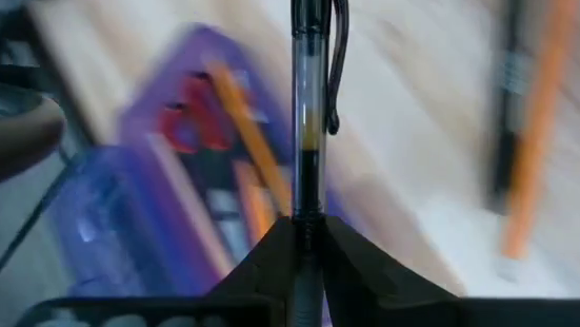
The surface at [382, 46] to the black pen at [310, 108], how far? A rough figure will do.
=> 14 cm
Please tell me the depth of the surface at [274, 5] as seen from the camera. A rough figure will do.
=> 24 cm
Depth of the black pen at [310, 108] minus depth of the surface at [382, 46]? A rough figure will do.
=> -12 cm
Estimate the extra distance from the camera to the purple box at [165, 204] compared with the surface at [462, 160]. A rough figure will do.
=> 9 cm
